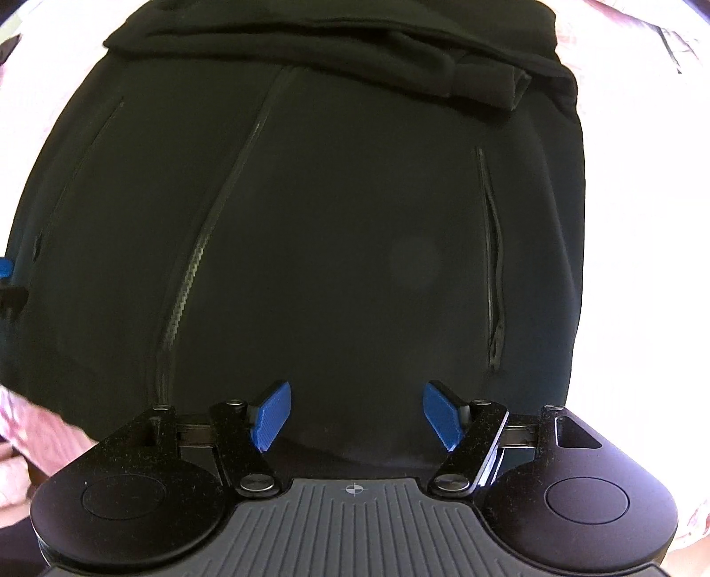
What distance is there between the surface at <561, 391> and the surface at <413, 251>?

15.3 cm.

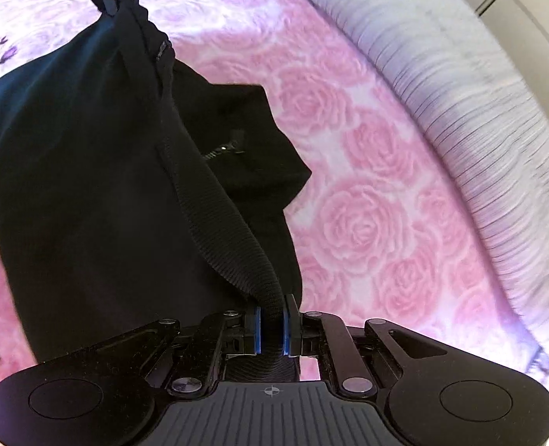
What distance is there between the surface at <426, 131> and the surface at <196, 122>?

38.3 cm.

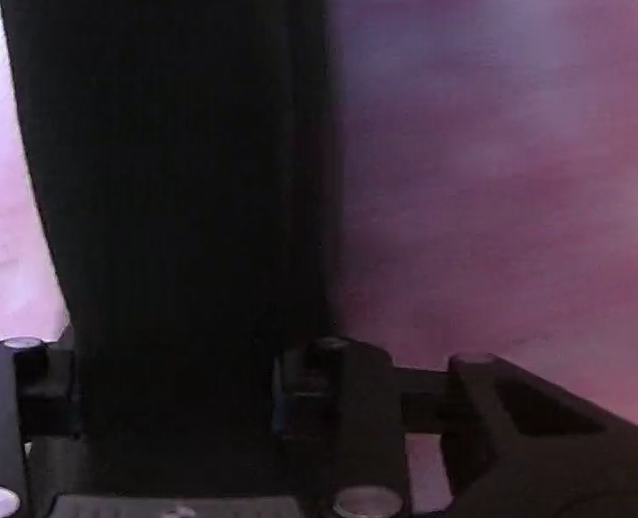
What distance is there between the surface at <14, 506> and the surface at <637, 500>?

6.7 cm.

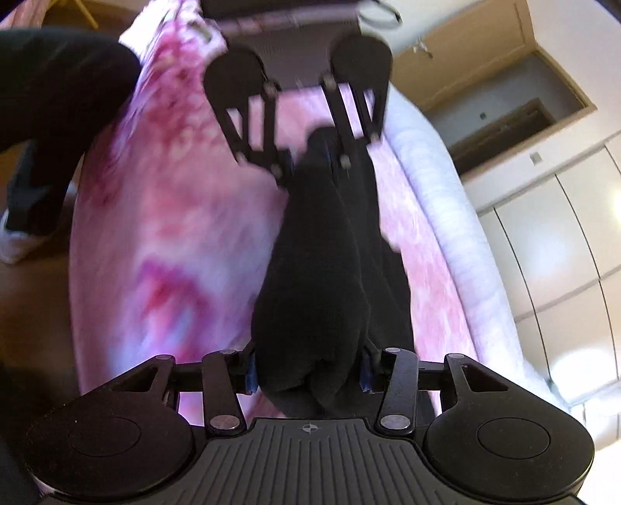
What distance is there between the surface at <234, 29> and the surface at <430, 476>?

24.9 cm.

